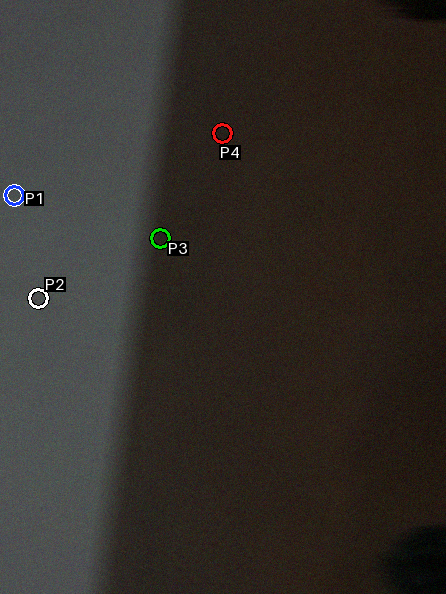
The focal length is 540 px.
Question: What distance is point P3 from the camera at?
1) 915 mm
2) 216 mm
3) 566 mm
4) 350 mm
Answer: 3

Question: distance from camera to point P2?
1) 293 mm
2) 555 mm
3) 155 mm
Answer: 2

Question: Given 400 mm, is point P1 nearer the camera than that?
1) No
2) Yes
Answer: 1

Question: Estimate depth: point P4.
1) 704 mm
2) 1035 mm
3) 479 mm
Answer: 3

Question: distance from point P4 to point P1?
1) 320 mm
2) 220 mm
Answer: 2

